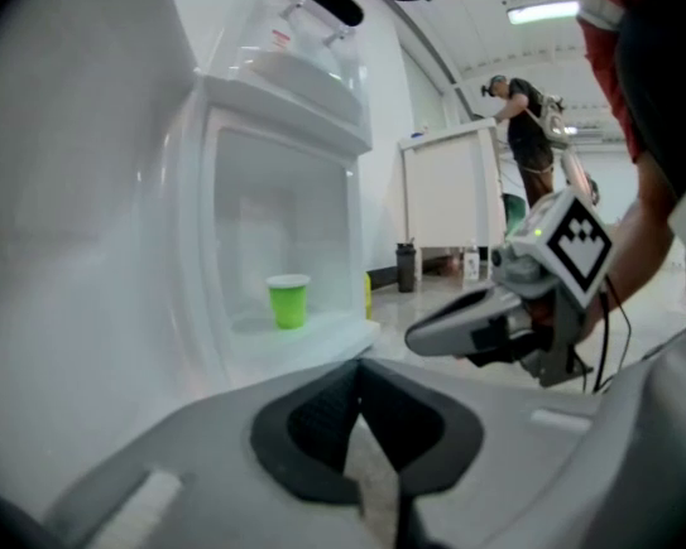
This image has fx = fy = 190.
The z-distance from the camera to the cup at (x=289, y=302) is 29 cm.
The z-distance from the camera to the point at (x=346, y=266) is 35 cm.
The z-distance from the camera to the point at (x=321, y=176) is 34 cm.
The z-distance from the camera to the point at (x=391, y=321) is 47 cm.
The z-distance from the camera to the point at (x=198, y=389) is 14 cm.
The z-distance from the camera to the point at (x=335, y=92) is 20 cm.
